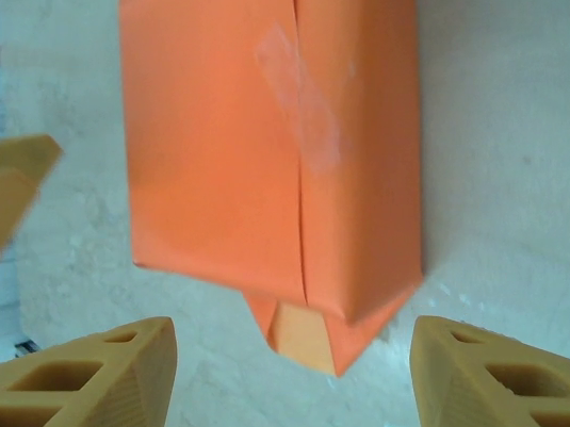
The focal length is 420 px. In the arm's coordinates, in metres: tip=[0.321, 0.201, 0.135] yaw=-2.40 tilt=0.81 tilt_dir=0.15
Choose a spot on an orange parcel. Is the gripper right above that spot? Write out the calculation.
Orange parcel: at (269, 43)
Spot straight below the gripper: (476, 250)
Offset right in the picture ≈ -0.052 m
Offset up in the picture ≈ 0.083 m
Picture right, in the arm's axes = (cos(yaw), sin(yaw)) = (cos(-2.40), sin(-2.40)) = (-0.737, -0.675)
Picture up, in the arm's axes = (-sin(yaw), cos(yaw)) = (0.675, -0.737)
Move = offset right · picture right + offset up · picture up = -0.052 · (-0.737, -0.675) + 0.083 · (0.675, -0.737) = (0.094, -0.026) m
New position = tip + move = (0.321, 0.201) + (0.094, -0.026) = (0.415, 0.175) m
Length of the move = √(0.094² + (-0.026)²) = 0.098 m
Lined up (within 0.02 m)? 0.098 ≥ 0.02, so no
